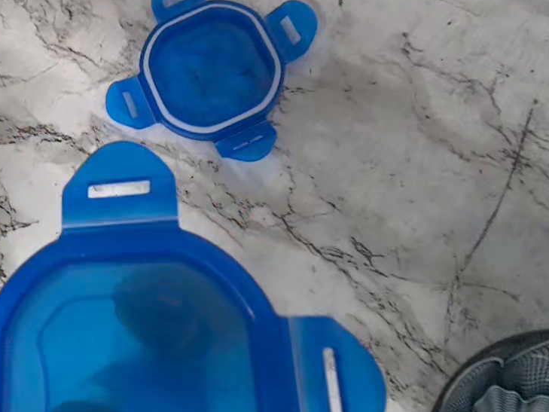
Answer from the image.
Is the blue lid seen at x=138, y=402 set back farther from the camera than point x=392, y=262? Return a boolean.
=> false
